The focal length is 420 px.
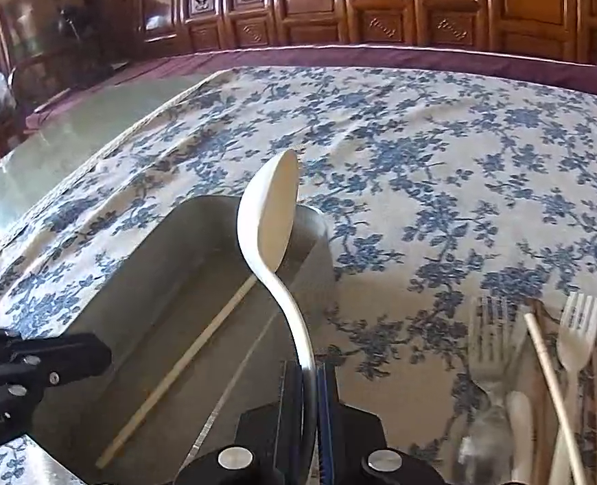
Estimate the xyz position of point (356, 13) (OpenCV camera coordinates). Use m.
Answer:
(0.181, -0.742, 1.212)

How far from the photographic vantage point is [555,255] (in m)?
0.278

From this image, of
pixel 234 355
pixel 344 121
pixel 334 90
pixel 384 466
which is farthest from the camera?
pixel 334 90

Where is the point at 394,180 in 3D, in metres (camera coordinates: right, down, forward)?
(0.087, -0.057, 0.376)

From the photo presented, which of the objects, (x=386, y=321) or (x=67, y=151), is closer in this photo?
(x=386, y=321)

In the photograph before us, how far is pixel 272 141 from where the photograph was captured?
489mm

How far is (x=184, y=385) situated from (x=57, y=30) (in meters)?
1.961

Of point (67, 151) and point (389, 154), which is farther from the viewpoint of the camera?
point (67, 151)

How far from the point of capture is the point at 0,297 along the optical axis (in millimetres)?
356

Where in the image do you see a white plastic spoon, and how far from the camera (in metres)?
(274, 220), 0.162 metres

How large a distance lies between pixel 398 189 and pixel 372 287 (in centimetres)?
11.9

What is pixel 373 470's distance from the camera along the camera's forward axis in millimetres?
73

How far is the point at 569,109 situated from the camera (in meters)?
0.468

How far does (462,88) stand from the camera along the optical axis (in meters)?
0.549

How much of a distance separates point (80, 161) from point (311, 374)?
59.4 centimetres

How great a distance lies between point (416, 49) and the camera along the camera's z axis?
3.636 ft

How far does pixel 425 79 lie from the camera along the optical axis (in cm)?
58.9

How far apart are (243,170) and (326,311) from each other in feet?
0.717
